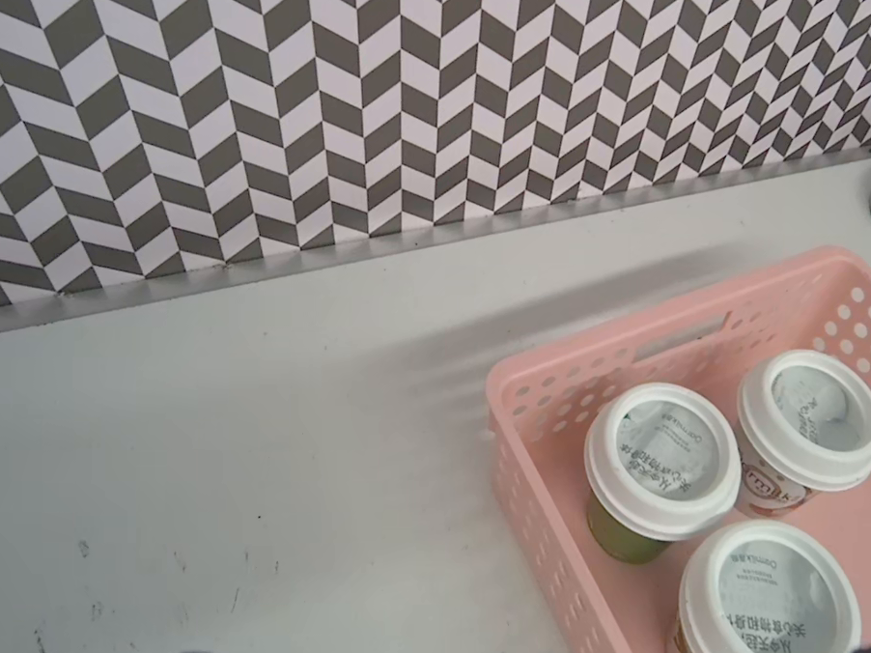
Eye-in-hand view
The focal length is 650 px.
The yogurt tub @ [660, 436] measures 6.8 centimeters across.
